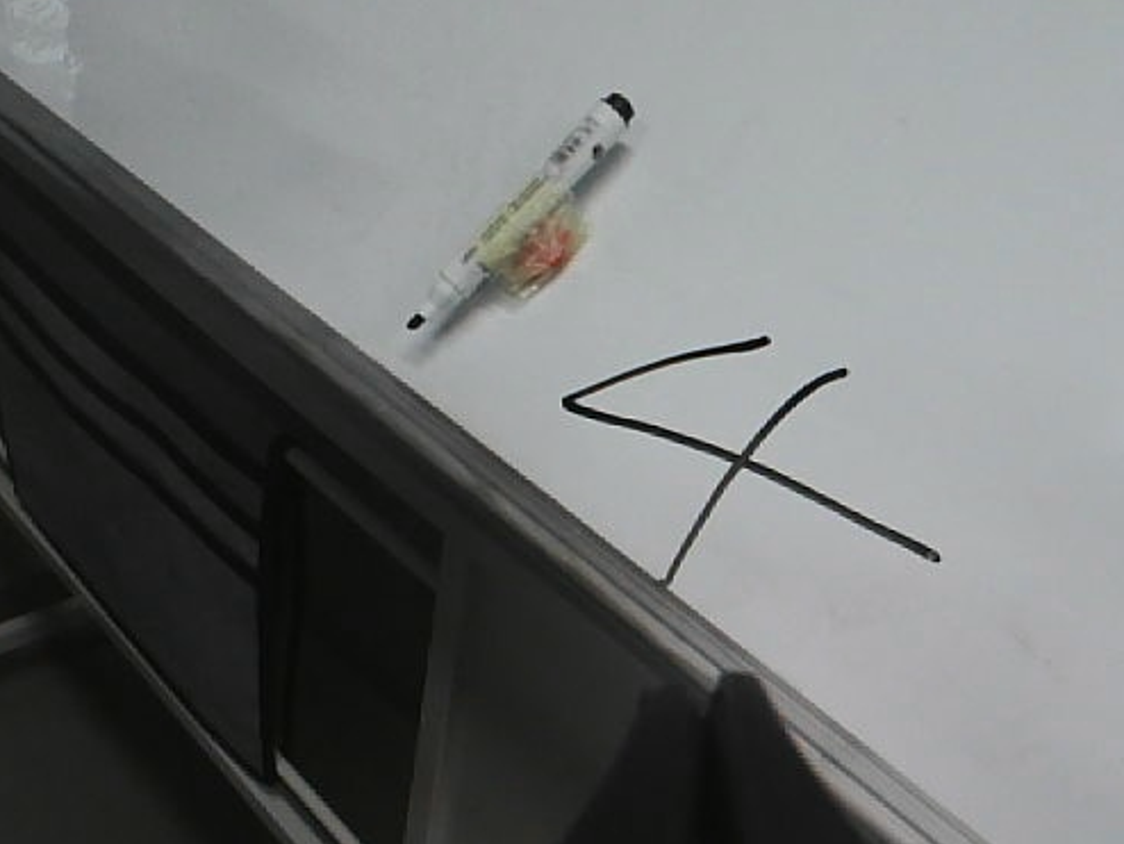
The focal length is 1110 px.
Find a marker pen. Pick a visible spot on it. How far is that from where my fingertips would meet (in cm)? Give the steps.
Where the fingertips would meet: at (721, 763), depth ≈ 11.7 cm
Marker pen: at (597, 133), depth ≈ 47.6 cm
Forward = object depth - fingertip depth = 47.6 - 11.7 = 35.9 cm
Right of the fingertips ≈ -5.1 cm
Down from the fingertips ≈ -17.2 cm
Total distance = sqrt(forward^2 + right^2 + down^2) = sqrt(35.9^2 + (-5.1)^2 + (-17.2)^2) = 40.1 cm
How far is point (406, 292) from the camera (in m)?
0.500
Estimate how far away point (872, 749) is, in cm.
36.6
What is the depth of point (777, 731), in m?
0.100
